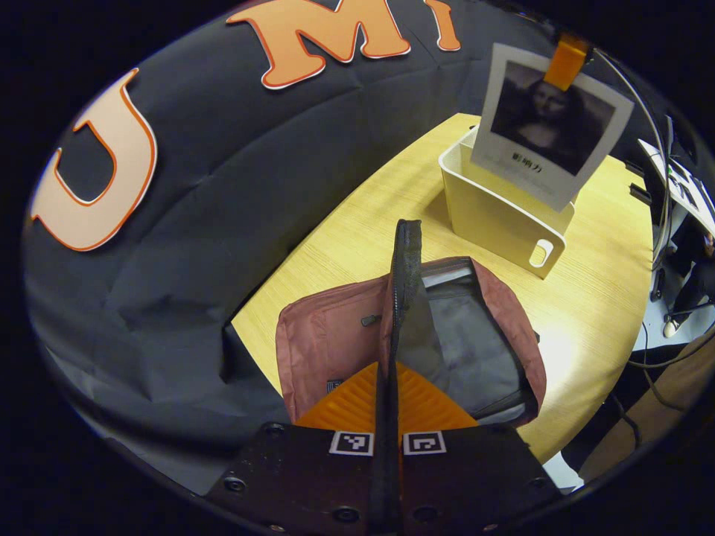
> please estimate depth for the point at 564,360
The depth is 25.6 cm.
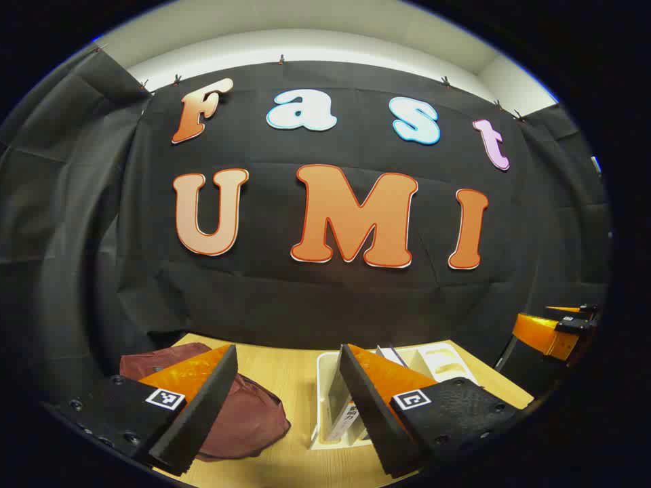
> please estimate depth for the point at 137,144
The depth is 51.3 cm.
